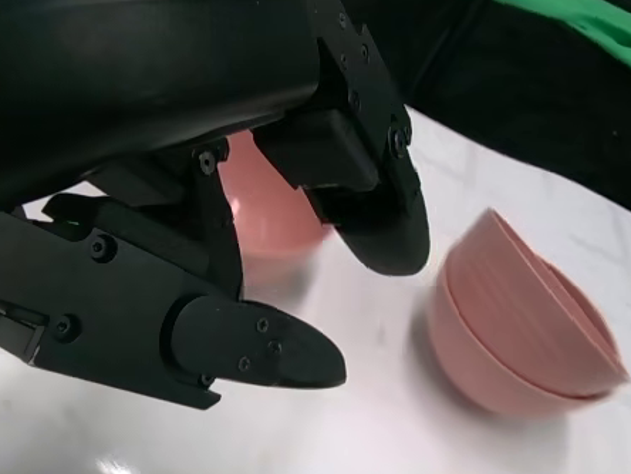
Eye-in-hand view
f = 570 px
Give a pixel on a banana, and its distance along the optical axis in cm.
Banana not visible
Is it the case that the surface at <236, 83> is closer to the camera than the bowl at <269, 205>? True or false?
True
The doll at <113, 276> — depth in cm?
Not in the image
i need the depth for the surface at <404, 131>
Measure in cm.
13.8 centimeters
Find the depth of the surface at <499, 440>. Measure in cm.
32.1 centimeters
